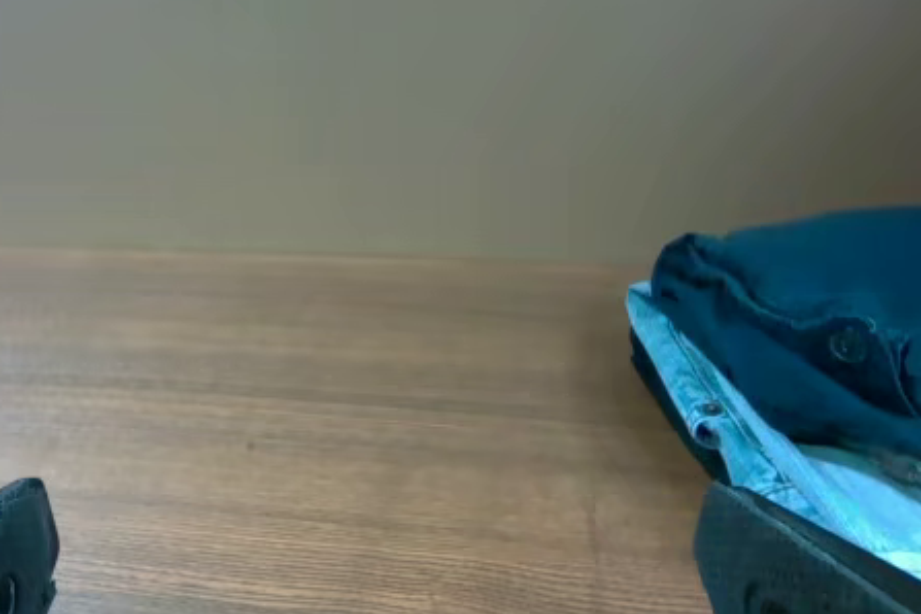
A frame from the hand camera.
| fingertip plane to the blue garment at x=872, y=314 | 19 cm. |
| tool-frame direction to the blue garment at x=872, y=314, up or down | Down. |
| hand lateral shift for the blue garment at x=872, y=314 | Right 21 cm. |
